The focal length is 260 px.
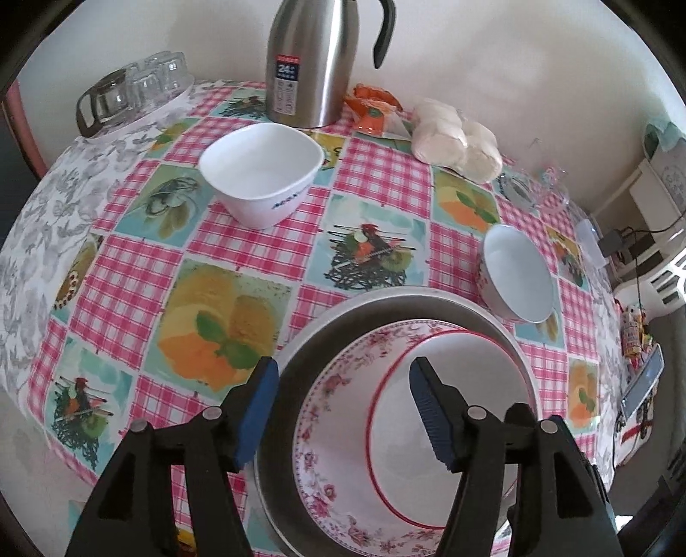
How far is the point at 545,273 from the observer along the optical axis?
0.242 metres

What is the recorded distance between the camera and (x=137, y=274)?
0.208m

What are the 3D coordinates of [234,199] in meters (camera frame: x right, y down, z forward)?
(-0.087, -0.077, 0.191)

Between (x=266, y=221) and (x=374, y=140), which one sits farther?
(x=374, y=140)

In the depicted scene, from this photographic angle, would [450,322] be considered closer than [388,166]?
Yes

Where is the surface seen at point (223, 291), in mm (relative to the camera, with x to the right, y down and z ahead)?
(-107, -2, 220)

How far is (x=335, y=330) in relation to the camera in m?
0.166

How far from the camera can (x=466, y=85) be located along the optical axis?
1.169 ft

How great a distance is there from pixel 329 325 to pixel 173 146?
1.162 ft

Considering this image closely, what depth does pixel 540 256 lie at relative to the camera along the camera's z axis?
0.247 m

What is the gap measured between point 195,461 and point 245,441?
0.066ft

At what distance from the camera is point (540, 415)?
0.532 feet

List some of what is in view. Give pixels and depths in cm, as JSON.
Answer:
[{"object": "table", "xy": [128, 291], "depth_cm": 19.9}, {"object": "orange packet", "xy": [373, 107], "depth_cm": 31.5}, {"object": "square white bowl", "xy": [261, 173], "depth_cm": 27.7}]

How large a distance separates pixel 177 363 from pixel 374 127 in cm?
38.0

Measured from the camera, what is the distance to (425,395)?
9.5 cm

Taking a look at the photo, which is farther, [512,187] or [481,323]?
[512,187]

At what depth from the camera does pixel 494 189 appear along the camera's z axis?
367 millimetres

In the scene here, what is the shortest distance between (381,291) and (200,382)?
0.162m
